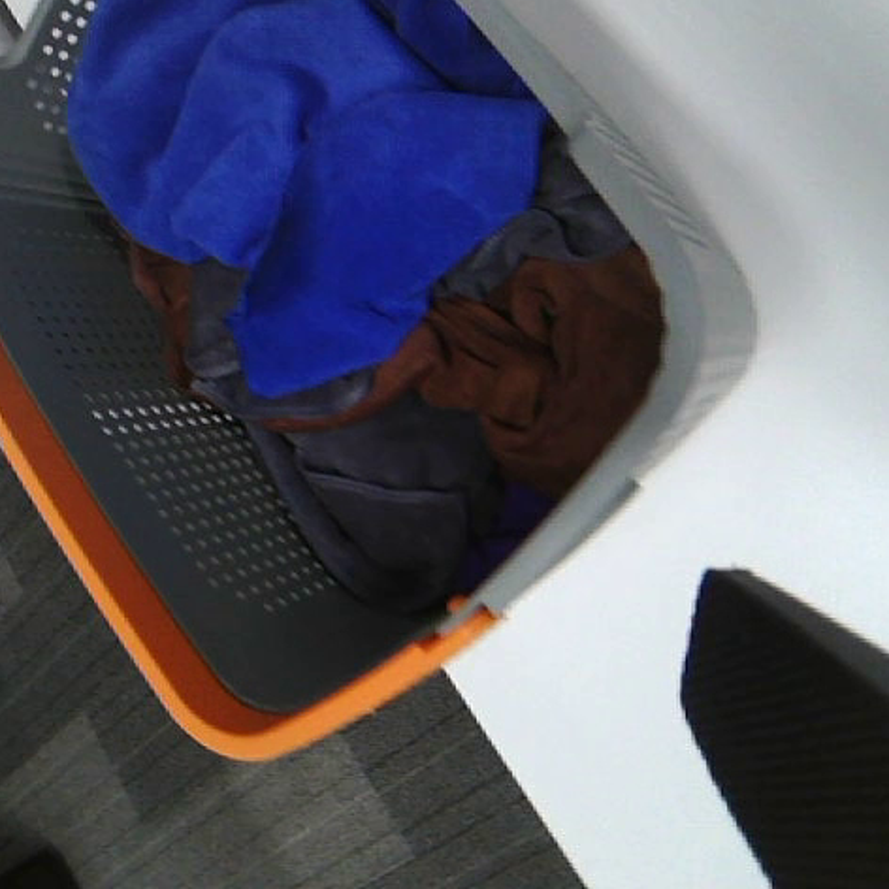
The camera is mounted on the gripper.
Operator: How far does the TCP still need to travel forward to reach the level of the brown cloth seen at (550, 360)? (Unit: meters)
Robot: Projected onto the approach axis, the distance from the fingertips to the brown cloth seen at (550, 360) comes to 0.301 m.
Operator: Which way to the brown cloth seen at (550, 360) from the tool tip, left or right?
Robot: To center on the brown cloth seen at (550, 360), the arm must translate right.
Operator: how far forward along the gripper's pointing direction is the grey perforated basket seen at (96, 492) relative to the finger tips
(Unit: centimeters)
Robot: Looking down the gripper's axis, the fingertips are behind the grey perforated basket seen at (96, 492) by 27.6 cm.
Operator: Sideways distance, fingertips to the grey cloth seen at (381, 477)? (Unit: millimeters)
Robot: The off-center distance of the grey cloth seen at (381, 477) from the gripper centerline is 34 mm right.
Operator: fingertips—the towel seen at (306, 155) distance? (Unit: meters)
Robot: The Euclidean distance from the gripper fingertips to the towel seen at (306, 155) is 0.357 m.
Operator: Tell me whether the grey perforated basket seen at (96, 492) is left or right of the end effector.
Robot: The side of the gripper that the grey perforated basket seen at (96, 492) is on is the left.
